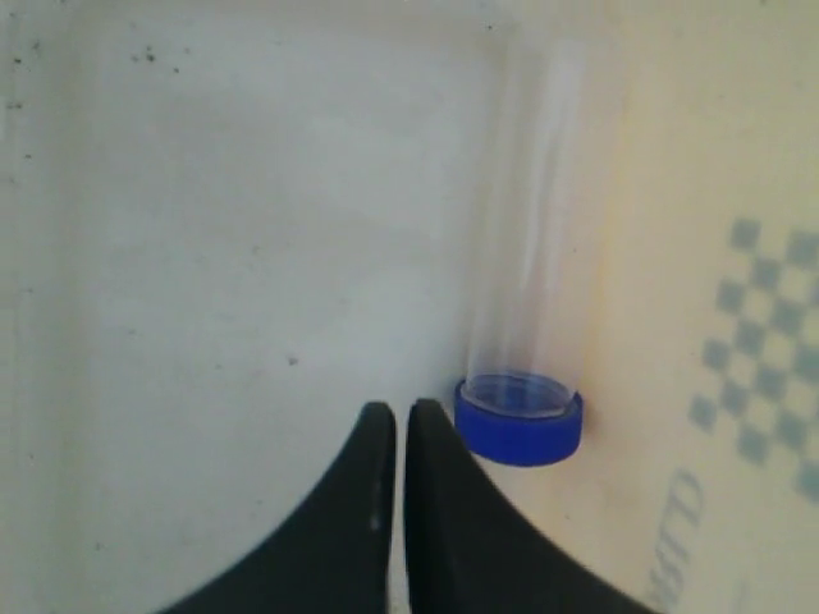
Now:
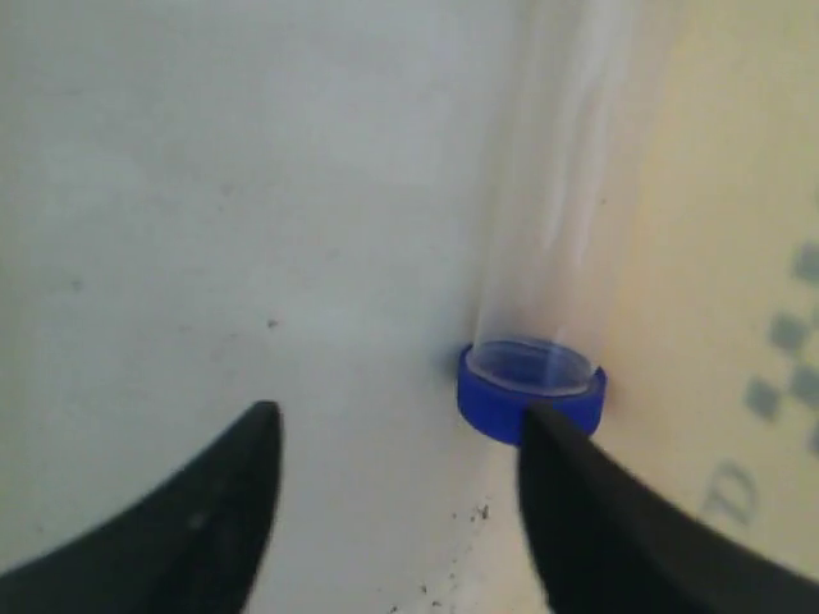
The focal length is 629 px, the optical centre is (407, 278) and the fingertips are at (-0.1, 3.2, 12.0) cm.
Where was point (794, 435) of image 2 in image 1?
[726, 442]
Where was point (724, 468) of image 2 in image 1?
[678, 475]
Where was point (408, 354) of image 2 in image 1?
[411, 384]
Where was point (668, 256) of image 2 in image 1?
[627, 293]
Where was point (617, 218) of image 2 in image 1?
[587, 262]
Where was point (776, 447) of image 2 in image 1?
[714, 453]
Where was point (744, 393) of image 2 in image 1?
[688, 409]
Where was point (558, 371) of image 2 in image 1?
[539, 397]
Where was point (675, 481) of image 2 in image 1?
[641, 486]
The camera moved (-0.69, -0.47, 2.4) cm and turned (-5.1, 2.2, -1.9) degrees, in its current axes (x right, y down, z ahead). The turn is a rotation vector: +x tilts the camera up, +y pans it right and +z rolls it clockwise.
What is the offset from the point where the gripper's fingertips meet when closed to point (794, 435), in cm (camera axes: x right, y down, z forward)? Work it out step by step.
Match in image 1: (726, 442)
Lens distortion: small
Without the rotation = (726, 442) rotated by (5.1, -2.2, 1.9) degrees = (686, 391)
Disparity in x = 686 - 794 = -108 px
Pixels from centre = 686 - 407 = 279 px
Depth = (focal length * move right - pixels from centre * move ahead) / disparity = (629 * (-0.69) - 279 * 2.4) / (-108) = (-434.01 - 669.6) / (-108) = -1103.61 / (-108) = 10.2 cm
Right of the camera = (x - centre x) * depth / focal length = (794 - 407) * 10.2 / 629 = 6.3 cm
Down from the camera = (y - centre y) * depth / focal length = (435 - 278) * 10.2 / 629 = 2.5 cm
Offset = (right, down, depth) - fingertips = (6.3, 2.5, 10.2) - (-0.1, 3.2, 12.0) = (6.4, -0.7, -1.8) cm
Would closing now pinch that exact spot? no
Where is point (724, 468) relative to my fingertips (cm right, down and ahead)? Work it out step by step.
Match in image 1: (678, 475)
Lens distortion: small
Without the rotation = (678, 475) rotated by (5.1, -2.2, 1.9) degrees = (638, 421)
Disparity in x = 638 - 724 = -86 px
Pixels from centre = 638 - 407 = 231 px
Depth = (focal length * move right - pixels from centre * move ahead) / disparity = (629 * (-0.69) - 231 * 2.4) / (-86) = (-434.01 - 554.4) / (-86) = -988.41 / (-86) = 11.5 cm
Right of the camera = (x - centre x) * depth / focal length = (724 - 407) * 11.5 / 629 = 5.8 cm
Down from the camera = (y - centre y) * depth / focal length = (468 - 278) * 11.5 / 629 = 3.5 cm
Offset = (right, down, depth) - fingertips = (5.8, 3.5, 11.5) - (-0.1, 3.2, 12.0) = (5.9, 0.3, -0.5) cm
Would closing now pinch that exact spot? no
